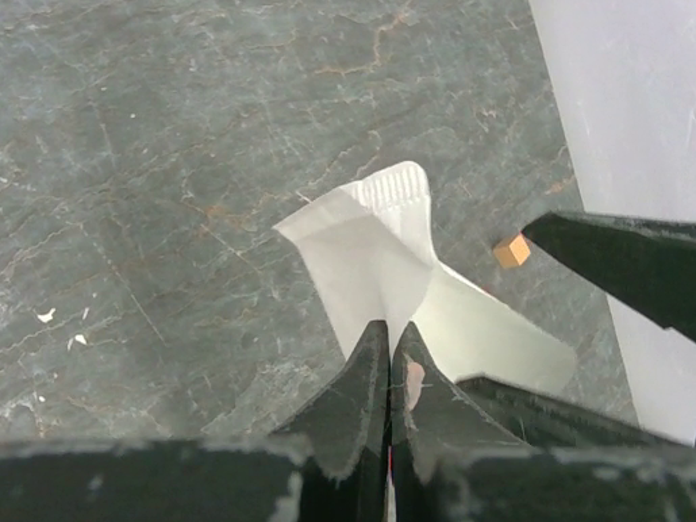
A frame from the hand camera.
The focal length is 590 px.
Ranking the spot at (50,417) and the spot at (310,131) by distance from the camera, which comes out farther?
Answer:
The spot at (310,131)
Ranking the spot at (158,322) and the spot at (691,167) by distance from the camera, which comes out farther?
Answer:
The spot at (691,167)
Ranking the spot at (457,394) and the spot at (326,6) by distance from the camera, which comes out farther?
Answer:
The spot at (326,6)
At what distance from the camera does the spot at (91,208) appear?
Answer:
0.417 metres
